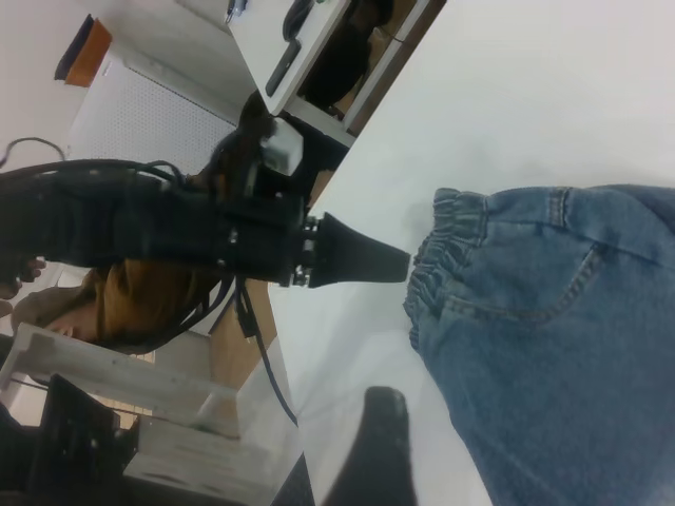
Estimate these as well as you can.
Q: How far off is the point at (608,349) from the point at (208,337) in cm? Number only.
A: 226.7
Q: So how far away from us is the waistband at (438,265) in this picture in cm? Number only.
A: 42.6
Q: I want to know how far the point at (208,337) is from the camera. (Unit: cm) Number only.
A: 251.5
Q: Find the distance between the point at (205,136) and the camera. (Unit: cm) Number only.
A: 200.7
Q: Quick sanity check: the point at (499,452) more than 70 cm out from the camera?
A: no
Q: The waistband at (438,265) from the point at (39,317), distance in cm? Number only.
A: 139.9
Q: Between the point at (614,222) and the point at (39,317), what's closest to the camera?
A: point at (614,222)
